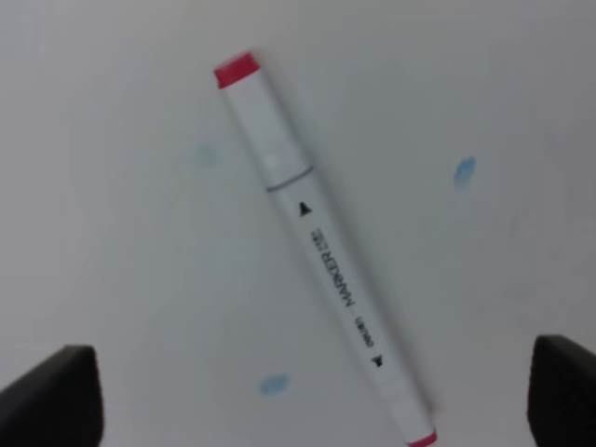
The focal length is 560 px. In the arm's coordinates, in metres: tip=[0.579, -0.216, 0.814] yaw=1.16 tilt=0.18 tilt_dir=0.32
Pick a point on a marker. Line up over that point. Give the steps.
Marker: at (320, 247)
Going straight down, the gripper lands at: (283, 204)
Error right in the image ~ 0.013 m
Error up in the image ~ -0.017 m
Image right, in the arm's axes = (cos(yaw), sin(yaw)) = (cos(1.16), sin(1.16)) = (0.399, 0.917)
Image up, in the arm's axes = (-sin(yaw), cos(yaw)) = (-0.917, 0.399)
Move = error right * image right + error up * image up = 0.013 * (0.399, 0.917) + (-0.017) * (-0.917, 0.399) = (0.021, 0.005) m
Target = tip + move = (0.579, -0.216) + (0.021, 0.005) = (0.600, -0.211) m
Length of the move = sqrt(0.021**2 + 0.005**2) = 0.022 m
Lined up already (within 0.02 m)? 0.022 >= 0.02, so no
